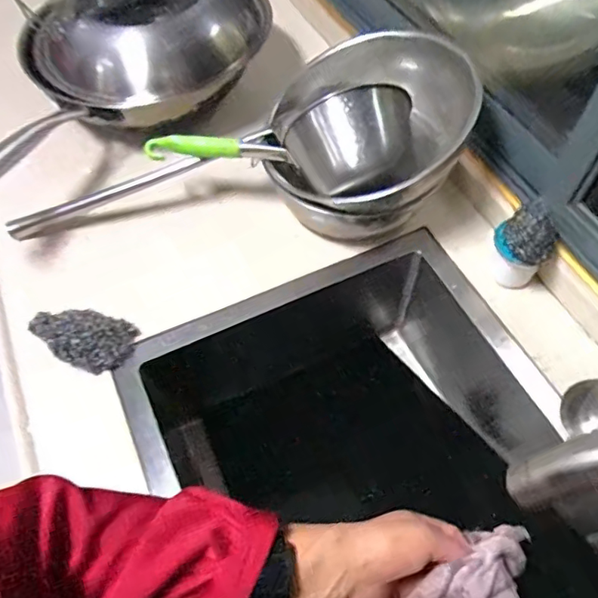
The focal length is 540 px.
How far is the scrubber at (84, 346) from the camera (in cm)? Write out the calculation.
Opposite edges: (32, 319), (130, 355)
Physical size ≈ 11.3 cm
Apparent size = √((130 − 32)² + (355 − 319)²) = 104 px
Depth = focal length × physical size / apparent size = 540 × 11.3 / 104 = 58.7 cm
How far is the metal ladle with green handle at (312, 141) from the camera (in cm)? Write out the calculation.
Opposite edges: (152, 158), (406, 91)
Physical size ≈ 29.3 cm
Apparent size = √((406 − 152)² + (158 − 91)²) = 263 px
Depth = focal length × physical size / apparent size = 540 × 29.3 / 263 = 60.2 cm
